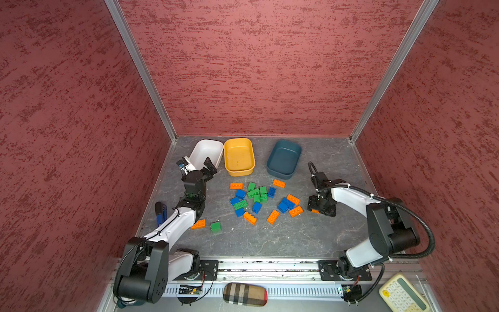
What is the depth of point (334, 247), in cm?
81.9
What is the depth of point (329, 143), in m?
1.224
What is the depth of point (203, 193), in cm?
70.0
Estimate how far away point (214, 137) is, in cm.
123.6
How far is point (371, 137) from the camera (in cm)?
110.5
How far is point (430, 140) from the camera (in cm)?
72.9
